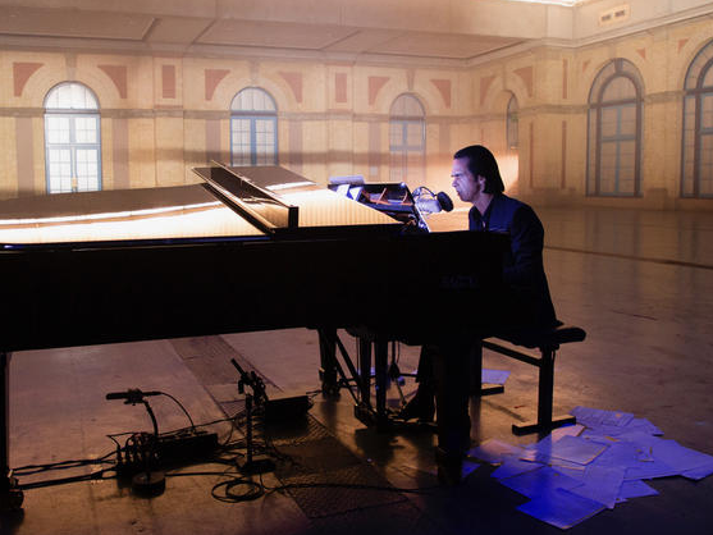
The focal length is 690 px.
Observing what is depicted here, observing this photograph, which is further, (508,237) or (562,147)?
(562,147)

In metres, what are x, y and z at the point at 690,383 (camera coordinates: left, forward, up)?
(-1.69, 3.67, -0.59)

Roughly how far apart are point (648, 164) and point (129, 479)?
16.2 m

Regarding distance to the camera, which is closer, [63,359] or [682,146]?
[63,359]

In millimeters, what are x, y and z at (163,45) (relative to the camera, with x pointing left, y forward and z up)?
(4791, 16685, 5507)

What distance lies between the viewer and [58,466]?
2649mm

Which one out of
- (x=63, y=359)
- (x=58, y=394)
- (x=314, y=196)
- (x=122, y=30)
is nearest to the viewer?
(x=314, y=196)

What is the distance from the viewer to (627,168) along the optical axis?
56.7 feet

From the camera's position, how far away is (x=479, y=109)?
67.7 feet

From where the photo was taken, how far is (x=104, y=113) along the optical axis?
16.7 m

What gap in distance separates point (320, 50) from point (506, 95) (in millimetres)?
5417

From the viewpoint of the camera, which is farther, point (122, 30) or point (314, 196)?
point (122, 30)

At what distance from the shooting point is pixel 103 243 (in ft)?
6.72

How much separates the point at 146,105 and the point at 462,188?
1547 cm

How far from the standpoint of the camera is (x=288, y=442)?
2.93 metres

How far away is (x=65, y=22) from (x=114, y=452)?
46.1 feet

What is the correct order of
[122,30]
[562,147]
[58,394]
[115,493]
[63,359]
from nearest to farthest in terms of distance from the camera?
[115,493], [58,394], [63,359], [122,30], [562,147]

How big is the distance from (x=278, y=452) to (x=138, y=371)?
1.49 m

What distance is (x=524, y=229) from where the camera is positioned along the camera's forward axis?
2.94m

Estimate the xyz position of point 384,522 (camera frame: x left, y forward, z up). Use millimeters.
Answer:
(-88, 2263, -822)

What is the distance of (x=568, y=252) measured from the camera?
8.87 metres

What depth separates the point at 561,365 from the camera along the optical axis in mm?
4023

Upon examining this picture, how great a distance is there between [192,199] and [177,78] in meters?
15.3
